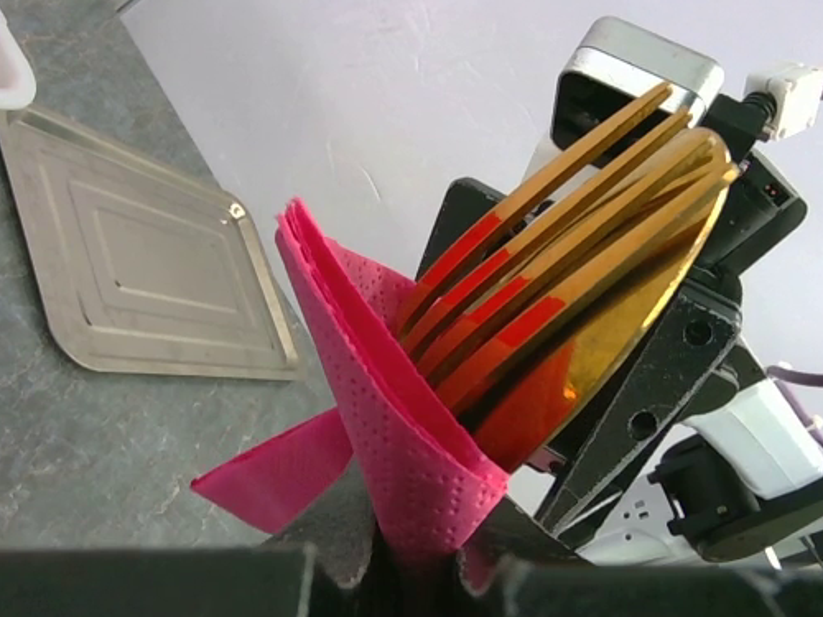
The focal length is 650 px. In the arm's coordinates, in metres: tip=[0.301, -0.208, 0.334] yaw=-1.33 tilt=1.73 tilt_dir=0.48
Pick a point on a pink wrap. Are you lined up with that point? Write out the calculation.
Pink wrap: pixel (433, 481)
Spot straight below the gripper: left of the picture
Offset right in the picture ≈ -0.033 m (as if seen from straight overhead; perspective puts the point's pixel right of the landing spot)
Offset up in the picture ≈ -0.057 m
Picture right, in the arm's axes = (cos(yaw), sin(yaw)) = (cos(-1.33), sin(-1.33)) = (0.238, -0.971)
Picture up, in the arm's axes = (-sin(yaw), cos(yaw)) = (0.971, 0.238)
Move = offset right · picture right + offset up · picture up = -0.033 · (0.238, -0.971) + (-0.057) · (0.971, 0.238) = (-0.063, 0.018) m
Goal = tip + move = (0.301, -0.208) + (-0.063, 0.018) = (0.238, -0.190) m
Distance to move = √((-0.063)² + 0.018²) = 0.066 m
Lined up (within 0.02 m)? 0.066 ≥ 0.02, so no
